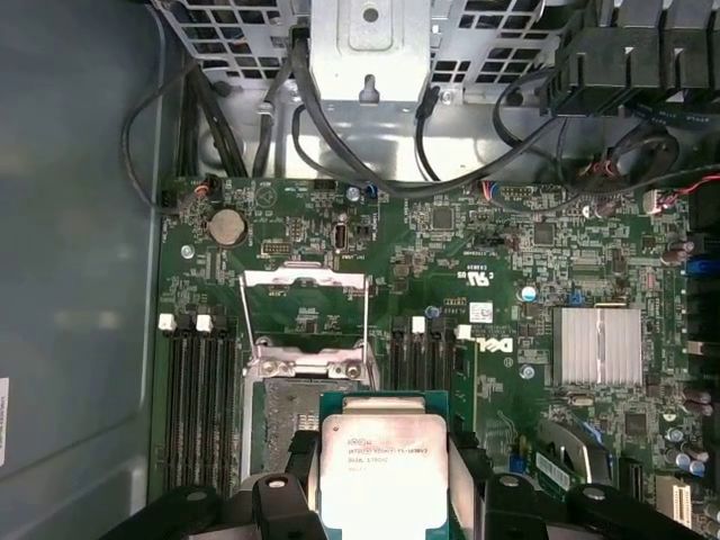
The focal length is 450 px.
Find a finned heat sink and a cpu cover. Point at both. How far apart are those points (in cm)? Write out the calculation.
Finned heat sink: at (596, 343), depth ≈ 23.9 cm
Cpu cover: at (325, 277), depth ≈ 24.8 cm
Offset in the image plane ≈ 15.1 cm
Depth offset = 24.8 − 23.9 = 0.9 cm
Total distance = √(offset in the image plane² + depth offset²) = √(15.1² + 0.9²) = 15.1 cm
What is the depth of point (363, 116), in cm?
27.4
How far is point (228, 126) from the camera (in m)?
0.270
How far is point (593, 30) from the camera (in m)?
0.185
